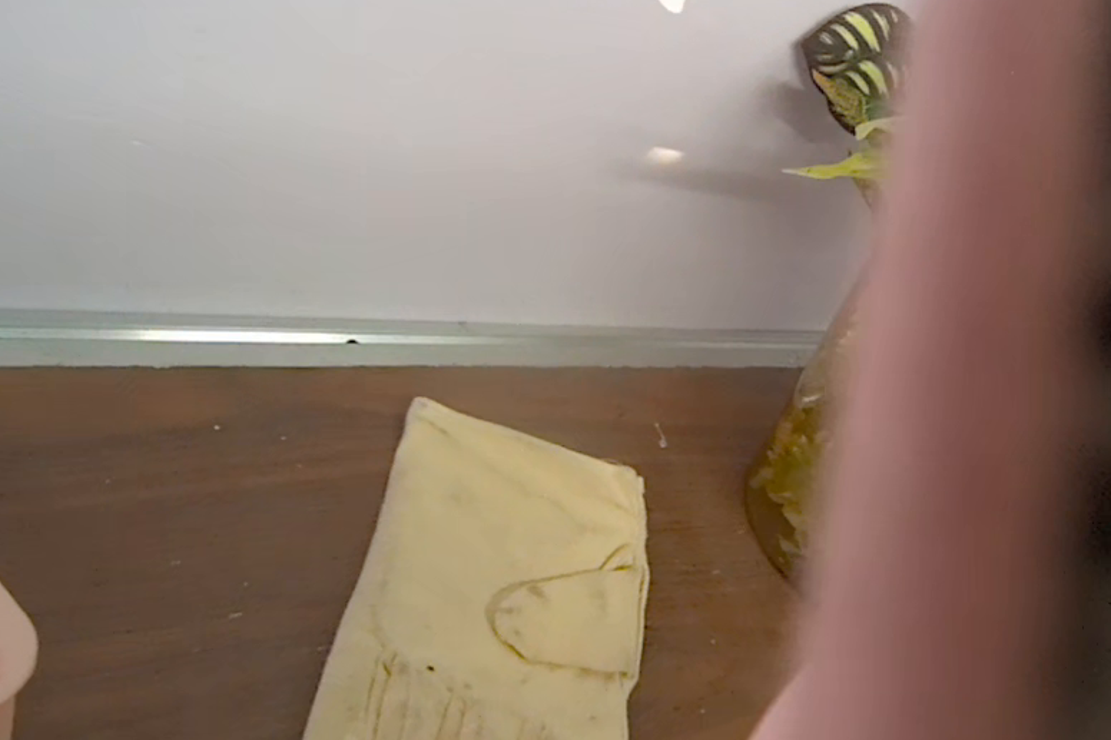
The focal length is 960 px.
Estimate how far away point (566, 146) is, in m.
0.518
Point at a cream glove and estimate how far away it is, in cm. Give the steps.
Location: (481, 664)
Endpoints: (335, 638), (625, 733)
Apparent span = √((625 - 335)² + (733 - 638)²) = 305 px
True span ≈ 12.7 cm
Distance from the camera = focal length · true span / apparent span = 960 · 12.7 / 305 = 40.0 cm
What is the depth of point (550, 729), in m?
0.407
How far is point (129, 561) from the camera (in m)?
0.388
